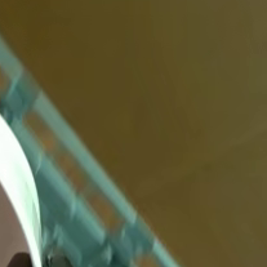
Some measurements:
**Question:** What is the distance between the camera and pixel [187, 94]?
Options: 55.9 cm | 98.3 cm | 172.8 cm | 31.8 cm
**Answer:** 55.9 cm

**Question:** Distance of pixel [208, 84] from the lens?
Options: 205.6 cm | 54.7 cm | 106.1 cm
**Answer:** 54.7 cm

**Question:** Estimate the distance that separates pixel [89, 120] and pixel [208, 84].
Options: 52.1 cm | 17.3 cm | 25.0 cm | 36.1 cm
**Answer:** 17.3 cm

